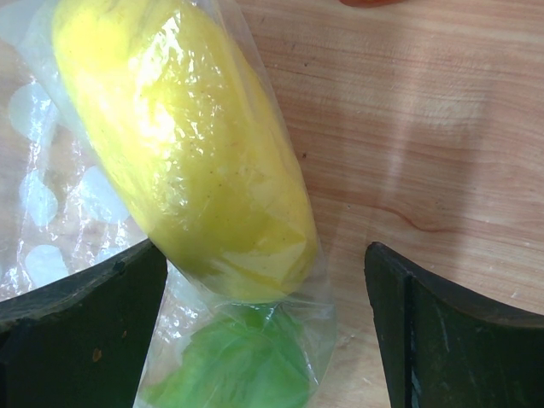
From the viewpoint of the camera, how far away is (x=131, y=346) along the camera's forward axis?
115mm

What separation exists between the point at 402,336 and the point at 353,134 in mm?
77

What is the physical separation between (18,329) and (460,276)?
0.473 ft

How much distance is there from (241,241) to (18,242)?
151mm

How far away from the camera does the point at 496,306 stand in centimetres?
8.0

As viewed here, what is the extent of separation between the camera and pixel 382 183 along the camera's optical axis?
0.14 m

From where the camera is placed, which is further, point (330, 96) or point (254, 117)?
point (330, 96)

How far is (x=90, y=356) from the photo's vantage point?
0.09 meters

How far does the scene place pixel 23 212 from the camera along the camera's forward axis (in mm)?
193

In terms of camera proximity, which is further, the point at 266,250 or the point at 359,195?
the point at 359,195

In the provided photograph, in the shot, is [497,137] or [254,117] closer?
[254,117]

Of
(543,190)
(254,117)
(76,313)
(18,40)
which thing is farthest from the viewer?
(18,40)

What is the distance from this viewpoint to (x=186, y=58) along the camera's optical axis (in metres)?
0.10

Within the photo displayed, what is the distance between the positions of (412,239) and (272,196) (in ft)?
0.22

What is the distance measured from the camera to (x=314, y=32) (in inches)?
5.44

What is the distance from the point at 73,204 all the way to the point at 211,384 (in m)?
0.11

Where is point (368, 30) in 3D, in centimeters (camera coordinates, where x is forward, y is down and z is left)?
(13.3, -6.4, -3.6)

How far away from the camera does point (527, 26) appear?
0.396ft

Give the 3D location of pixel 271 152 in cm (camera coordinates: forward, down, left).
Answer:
(11.3, -1.6, 0.0)

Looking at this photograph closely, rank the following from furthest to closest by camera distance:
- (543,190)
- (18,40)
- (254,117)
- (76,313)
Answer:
(18,40) → (543,190) → (254,117) → (76,313)

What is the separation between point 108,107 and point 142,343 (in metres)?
0.08

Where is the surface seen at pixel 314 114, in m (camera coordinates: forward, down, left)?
(0.145, -0.035, -0.017)

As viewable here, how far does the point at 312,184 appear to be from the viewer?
0.497 feet
